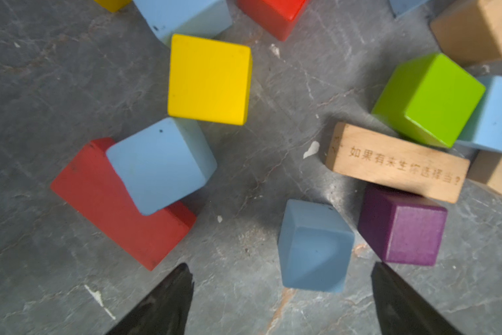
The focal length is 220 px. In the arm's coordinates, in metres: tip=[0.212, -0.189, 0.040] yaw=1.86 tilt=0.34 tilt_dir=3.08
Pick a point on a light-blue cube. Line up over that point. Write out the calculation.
Light-blue cube: at (317, 235)
Spot straight below the gripper: (277, 241)
Offset right in the picture ≈ 0.017 m
Offset up in the picture ≈ 0.009 m
Picture right, in the arm's axes = (cos(yaw), sin(yaw)) = (cos(1.86), sin(1.86)) = (-0.285, 0.958)
Picture up, in the arm's axes = (-sin(yaw), cos(yaw)) = (-0.958, -0.285)
Move = offset right × picture right + offset up × picture up = 0.017 × (-0.285, 0.958) + 0.009 × (-0.958, -0.285) = (-0.013, 0.014) m
Target = tip + move = (0.212, -0.189) + (-0.013, 0.014) = (0.199, -0.175) m
Length of the move = √((-0.013)² + 0.014²) = 0.019 m
Lined up before the move (within 0.02 m)? 0.019 < 0.02, so yes
